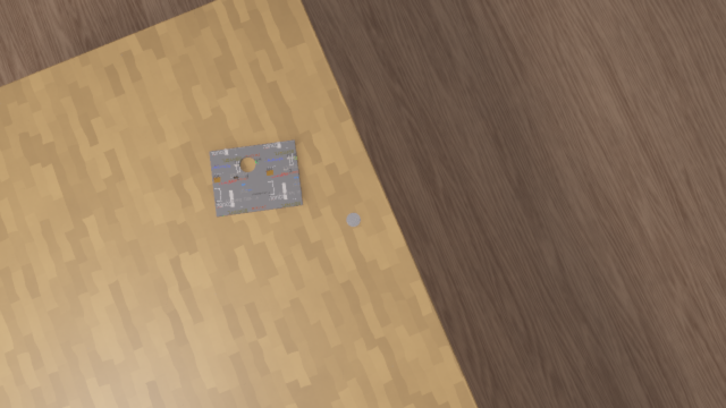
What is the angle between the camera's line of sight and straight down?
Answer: 8°.
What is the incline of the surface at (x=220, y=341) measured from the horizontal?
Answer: 0°.
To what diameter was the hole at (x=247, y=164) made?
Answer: 1.0 inches.
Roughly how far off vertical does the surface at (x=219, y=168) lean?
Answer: 90°.
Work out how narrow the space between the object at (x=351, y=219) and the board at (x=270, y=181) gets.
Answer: 2.8 inches.
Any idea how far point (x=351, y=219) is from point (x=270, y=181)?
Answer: 5.5 inches.
